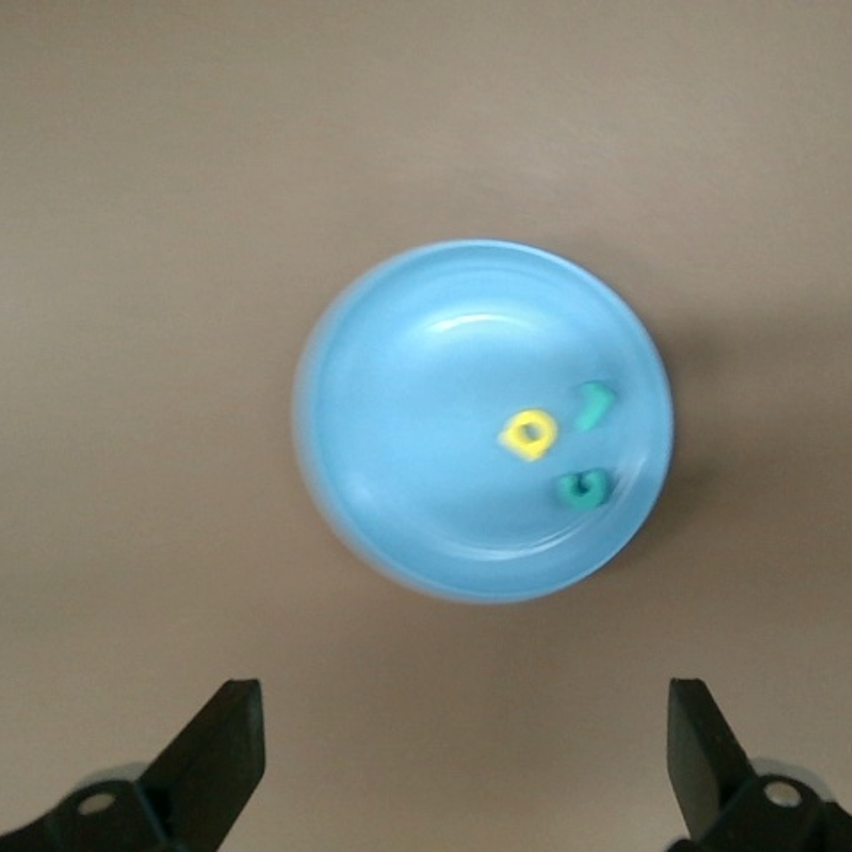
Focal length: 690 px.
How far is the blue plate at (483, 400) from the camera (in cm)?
38.1
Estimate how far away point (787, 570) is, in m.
0.394
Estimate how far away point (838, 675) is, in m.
0.406
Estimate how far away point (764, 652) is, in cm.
40.7
